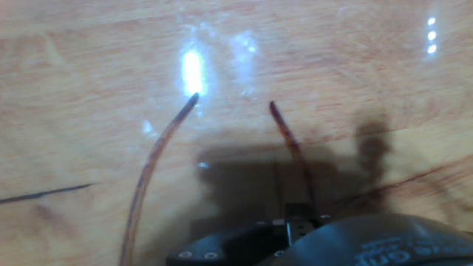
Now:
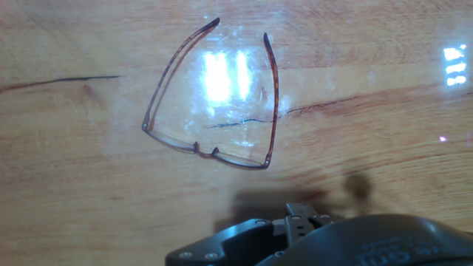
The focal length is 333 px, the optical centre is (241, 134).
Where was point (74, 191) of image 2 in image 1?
out of view
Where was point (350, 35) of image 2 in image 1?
[427, 79]
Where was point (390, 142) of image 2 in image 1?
out of view
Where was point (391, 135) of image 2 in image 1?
out of view
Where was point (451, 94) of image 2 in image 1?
out of view
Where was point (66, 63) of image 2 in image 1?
[3, 175]
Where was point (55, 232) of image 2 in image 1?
out of view
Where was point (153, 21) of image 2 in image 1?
[133, 92]
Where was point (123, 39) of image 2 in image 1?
[88, 127]
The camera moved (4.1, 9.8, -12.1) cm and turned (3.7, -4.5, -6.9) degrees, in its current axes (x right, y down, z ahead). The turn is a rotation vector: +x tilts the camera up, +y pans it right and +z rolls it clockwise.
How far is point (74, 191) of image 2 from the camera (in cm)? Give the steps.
In image 1: out of view, so can't triangulate
Depth ≈ 35.4 cm
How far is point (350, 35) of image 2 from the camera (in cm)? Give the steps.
In image 1: (427, 79)
Lens distortion: small
With the camera's turn undone = (427, 79) rotated by (-3.7, 4.5, 6.9) degrees = (466, 124)
Shift in x = 466 - 350 = 116 px
Pixels from centre = 466 - 241 = 225 px
Depth = (focal length × move right - pixels from centre × move ahead) / shift = (333 × 4.1 - 225 × (-12.1)) / 116 = (1365.3 - (-2722.5)) / 116 = 4087.8 / 116 = 35.2 cm
